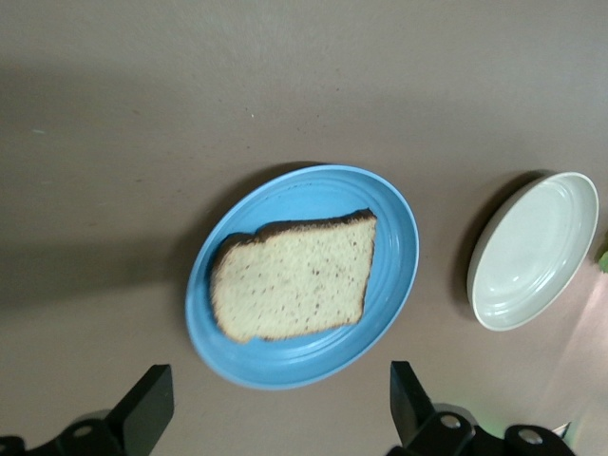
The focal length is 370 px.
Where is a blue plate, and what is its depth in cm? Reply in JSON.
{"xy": [393, 237], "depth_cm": 32.2}
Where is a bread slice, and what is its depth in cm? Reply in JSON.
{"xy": [294, 278], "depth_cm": 28.4}
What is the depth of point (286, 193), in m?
0.266
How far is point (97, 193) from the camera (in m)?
0.219
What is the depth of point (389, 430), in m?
0.476
